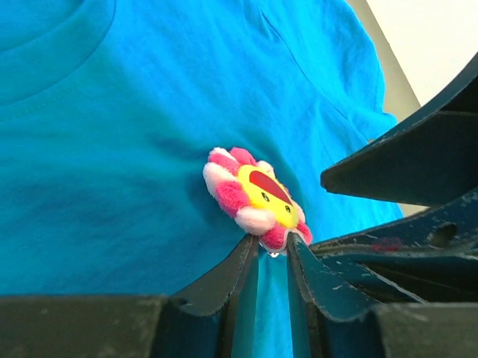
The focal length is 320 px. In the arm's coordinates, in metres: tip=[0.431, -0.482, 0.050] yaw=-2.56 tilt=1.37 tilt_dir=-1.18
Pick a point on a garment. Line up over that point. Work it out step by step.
Garment: at (122, 91)
Going straight down, the gripper lands at: (271, 240)
Offset right in the image ≈ -0.073 m
Offset up in the image ≈ 0.055 m
Image right, in the arm's axes = (cos(yaw), sin(yaw)) = (cos(-2.56), sin(-2.56)) = (-0.836, -0.549)
Image up, in the arm's axes = (-sin(yaw), cos(yaw)) = (0.549, -0.836)
Move = offset right × image right + offset up × image up = -0.073 × (-0.836, -0.549) + 0.055 × (0.549, -0.836) = (0.091, -0.006) m
Target = tip + move = (0.431, -0.482) + (0.091, -0.006) = (0.522, -0.488) m
Distance to move = √(0.091² + (-0.006)²) = 0.091 m
Lined up to begin with (within 0.02 m)? 0.091 ≥ 0.02, so no
